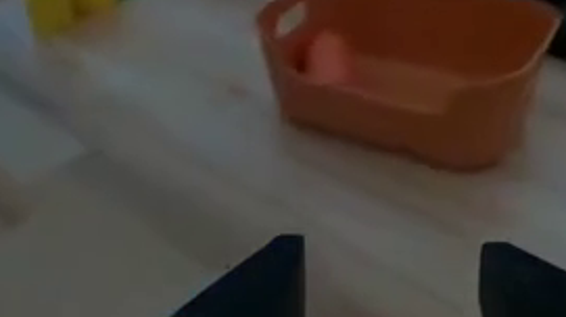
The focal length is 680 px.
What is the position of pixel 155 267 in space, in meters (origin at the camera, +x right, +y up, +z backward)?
(-0.057, -0.050, -0.313)

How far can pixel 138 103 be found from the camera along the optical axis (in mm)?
432

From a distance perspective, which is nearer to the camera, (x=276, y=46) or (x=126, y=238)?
(x=126, y=238)

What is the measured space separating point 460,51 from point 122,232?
22.0cm

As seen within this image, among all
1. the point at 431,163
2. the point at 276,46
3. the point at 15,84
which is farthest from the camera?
the point at 15,84

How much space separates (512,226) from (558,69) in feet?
0.53

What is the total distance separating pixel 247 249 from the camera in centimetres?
31.8

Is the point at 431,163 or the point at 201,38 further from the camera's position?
the point at 201,38

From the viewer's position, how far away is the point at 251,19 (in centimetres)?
52.1

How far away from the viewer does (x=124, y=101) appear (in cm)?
43.5

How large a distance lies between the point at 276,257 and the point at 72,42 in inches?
17.74

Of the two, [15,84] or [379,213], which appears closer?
[379,213]

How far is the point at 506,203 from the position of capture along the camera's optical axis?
0.33 meters

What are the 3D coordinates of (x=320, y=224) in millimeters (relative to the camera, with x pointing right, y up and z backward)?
(19, -32, -327)

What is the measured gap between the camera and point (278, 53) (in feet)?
1.21

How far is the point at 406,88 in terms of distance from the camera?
0.41 m

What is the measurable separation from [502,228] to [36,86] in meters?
0.31

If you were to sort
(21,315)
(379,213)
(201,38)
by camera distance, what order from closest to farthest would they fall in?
(21,315) → (379,213) → (201,38)

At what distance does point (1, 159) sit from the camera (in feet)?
1.29

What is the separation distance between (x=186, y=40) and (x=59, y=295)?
24.4 cm

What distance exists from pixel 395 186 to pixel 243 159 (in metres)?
0.09

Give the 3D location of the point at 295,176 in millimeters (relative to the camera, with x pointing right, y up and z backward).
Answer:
(7, -9, -359)

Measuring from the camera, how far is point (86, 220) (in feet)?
1.13
